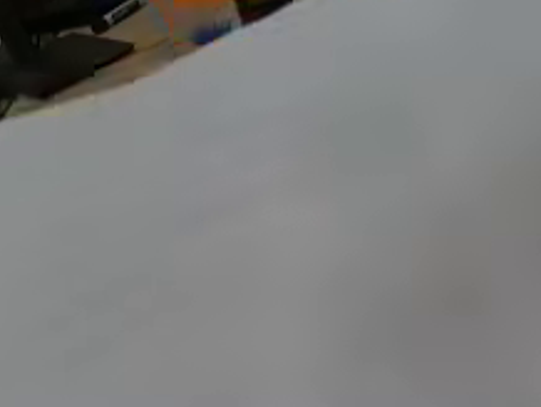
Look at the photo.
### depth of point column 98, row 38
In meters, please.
About 1.164 m

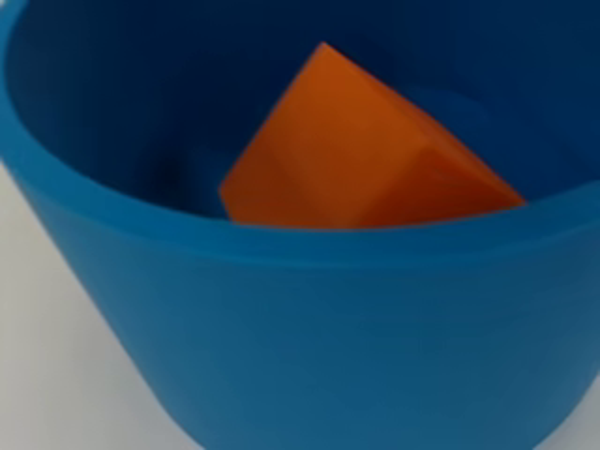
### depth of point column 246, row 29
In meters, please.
About 0.196 m

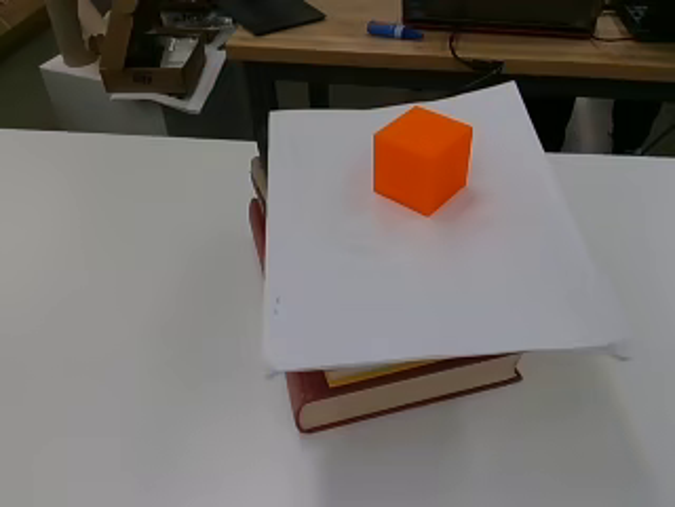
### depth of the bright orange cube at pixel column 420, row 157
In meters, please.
About 0.428 m

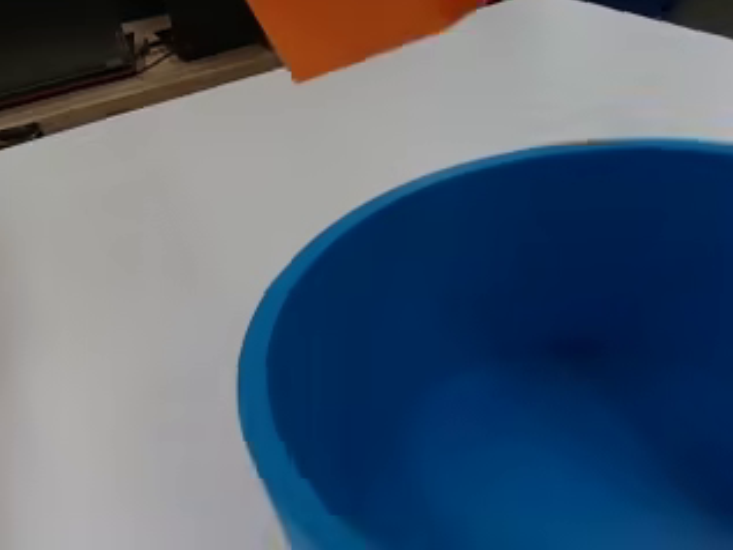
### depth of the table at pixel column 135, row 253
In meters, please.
About 0.421 m

